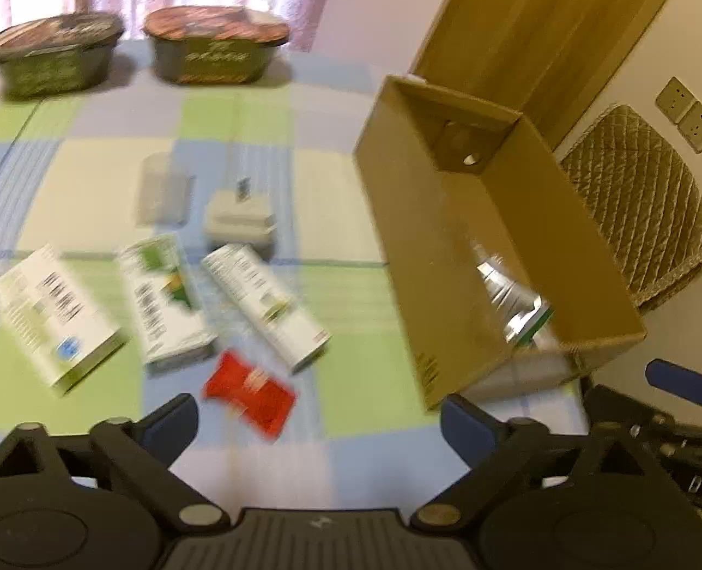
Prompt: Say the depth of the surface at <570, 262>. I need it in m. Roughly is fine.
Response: Roughly 0.43 m

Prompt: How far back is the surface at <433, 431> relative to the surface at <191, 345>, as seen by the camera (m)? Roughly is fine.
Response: Roughly 0.06 m

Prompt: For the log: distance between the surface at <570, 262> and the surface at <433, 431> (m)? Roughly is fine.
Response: Roughly 0.26 m

